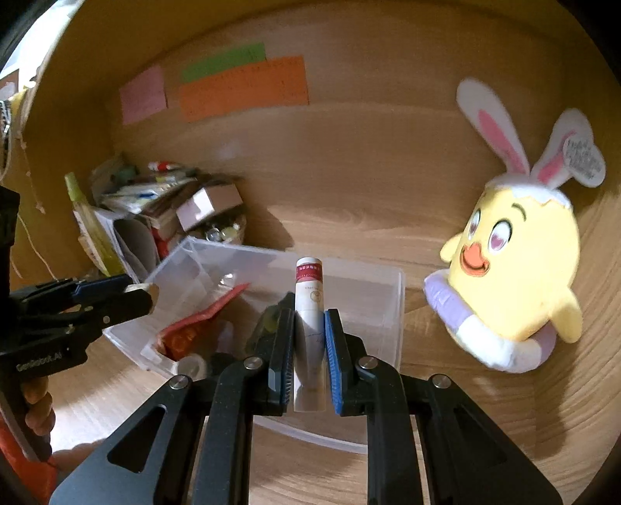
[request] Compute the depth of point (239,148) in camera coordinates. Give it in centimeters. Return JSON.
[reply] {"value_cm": 30.6}
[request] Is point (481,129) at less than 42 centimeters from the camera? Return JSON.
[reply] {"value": true}
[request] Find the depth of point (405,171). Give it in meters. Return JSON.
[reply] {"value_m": 0.254}
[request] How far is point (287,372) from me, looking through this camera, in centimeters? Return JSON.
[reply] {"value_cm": 7.8}
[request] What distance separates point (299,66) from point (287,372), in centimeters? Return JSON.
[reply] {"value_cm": 29.3}
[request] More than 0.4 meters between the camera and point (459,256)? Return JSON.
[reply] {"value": false}
